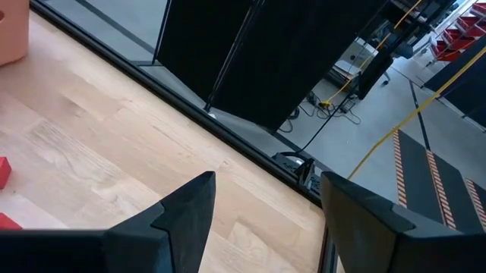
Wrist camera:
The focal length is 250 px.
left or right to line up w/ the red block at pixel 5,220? Left
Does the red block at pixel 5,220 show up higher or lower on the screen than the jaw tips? Lower
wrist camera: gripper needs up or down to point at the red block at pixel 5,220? Down
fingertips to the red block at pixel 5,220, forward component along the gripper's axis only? 11.5cm
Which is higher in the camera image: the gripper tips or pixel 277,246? The gripper tips
